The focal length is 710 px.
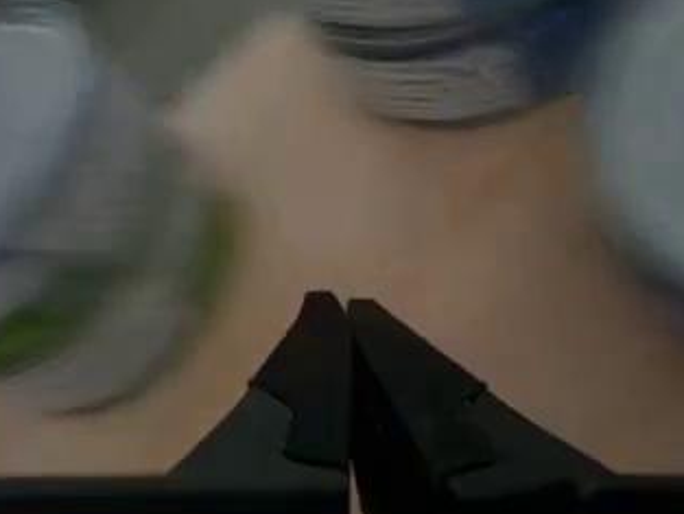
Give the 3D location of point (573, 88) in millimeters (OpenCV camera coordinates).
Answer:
(53, -39, 164)

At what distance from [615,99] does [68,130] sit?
98 millimetres

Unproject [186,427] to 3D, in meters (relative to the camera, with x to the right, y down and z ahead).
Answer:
(-0.036, 0.039, 0.164)

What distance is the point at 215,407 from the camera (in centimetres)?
16.3

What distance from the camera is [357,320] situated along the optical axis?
98mm

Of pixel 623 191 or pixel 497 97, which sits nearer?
pixel 623 191

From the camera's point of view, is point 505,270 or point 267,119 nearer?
point 505,270

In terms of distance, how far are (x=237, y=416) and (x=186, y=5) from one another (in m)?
1.944

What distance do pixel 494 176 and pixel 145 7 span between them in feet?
6.474

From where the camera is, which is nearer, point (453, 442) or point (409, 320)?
point (453, 442)

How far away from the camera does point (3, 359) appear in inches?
5.68

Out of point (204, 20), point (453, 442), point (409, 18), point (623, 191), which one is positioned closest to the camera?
point (453, 442)

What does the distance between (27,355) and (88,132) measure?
0.049 metres

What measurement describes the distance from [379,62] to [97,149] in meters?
0.064

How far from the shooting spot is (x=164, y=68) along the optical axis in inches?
69.08

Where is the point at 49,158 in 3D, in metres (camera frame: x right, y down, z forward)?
(-0.054, -0.018, 0.126)

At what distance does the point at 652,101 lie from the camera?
118 millimetres

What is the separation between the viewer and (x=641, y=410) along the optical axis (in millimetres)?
130

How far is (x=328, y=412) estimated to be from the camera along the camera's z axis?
0.071 metres

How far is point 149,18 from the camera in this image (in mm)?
1885

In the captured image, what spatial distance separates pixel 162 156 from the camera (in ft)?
0.515

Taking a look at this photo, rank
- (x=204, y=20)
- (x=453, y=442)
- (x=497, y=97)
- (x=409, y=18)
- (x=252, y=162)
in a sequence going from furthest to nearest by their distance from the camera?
(x=204, y=20)
(x=252, y=162)
(x=497, y=97)
(x=409, y=18)
(x=453, y=442)

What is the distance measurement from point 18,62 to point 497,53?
0.333 feet
